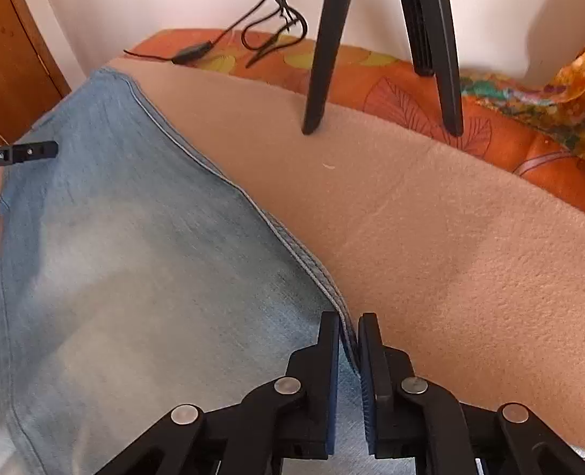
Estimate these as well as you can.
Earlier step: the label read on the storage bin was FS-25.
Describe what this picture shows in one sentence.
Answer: A black gripper is at the edge of a grey-blue cloth with a stitched hem, which lies on a plain peach-coloured surface with dark leg-like objects and a colourful patterned fabric behind it.
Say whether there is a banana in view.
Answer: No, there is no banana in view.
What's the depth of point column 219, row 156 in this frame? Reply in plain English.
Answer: Point column 219, row 156 sits about 22.0 centimeters away.
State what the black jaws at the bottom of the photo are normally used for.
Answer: Gripping and holding objects
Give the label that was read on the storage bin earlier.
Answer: The label on the storage bin was FS-25.
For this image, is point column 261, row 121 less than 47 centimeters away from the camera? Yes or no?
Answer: Yes
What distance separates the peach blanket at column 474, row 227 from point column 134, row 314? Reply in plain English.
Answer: Approximately 18.8 centimeters.
